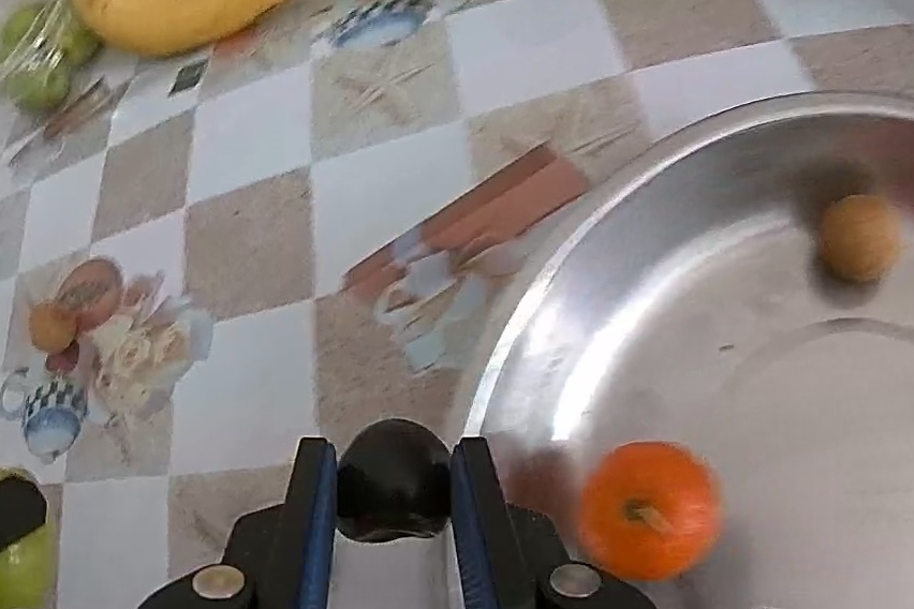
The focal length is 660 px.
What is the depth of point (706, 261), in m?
0.18
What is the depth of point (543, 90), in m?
0.24
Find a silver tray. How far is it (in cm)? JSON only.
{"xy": [885, 434], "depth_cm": 14.5}
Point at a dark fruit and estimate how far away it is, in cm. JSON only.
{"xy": [391, 492], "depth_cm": 12.1}
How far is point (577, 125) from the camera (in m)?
0.23
